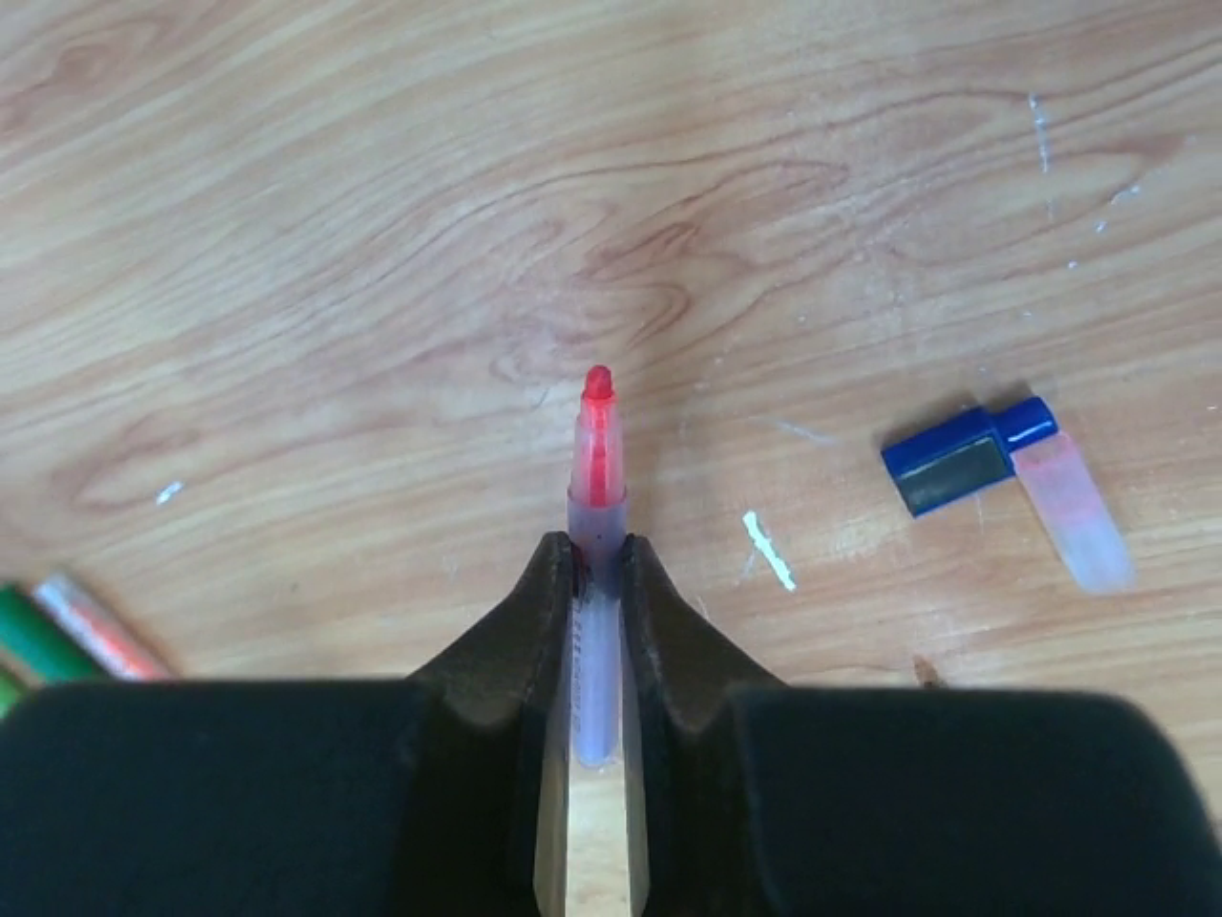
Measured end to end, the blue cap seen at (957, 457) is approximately 3.3 cm.
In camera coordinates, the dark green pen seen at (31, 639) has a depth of 21.6 cm.
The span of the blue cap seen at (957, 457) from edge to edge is 1.6 cm.
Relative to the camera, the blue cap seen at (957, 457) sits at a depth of 15.2 cm.
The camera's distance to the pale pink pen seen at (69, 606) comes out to 21.0 cm.
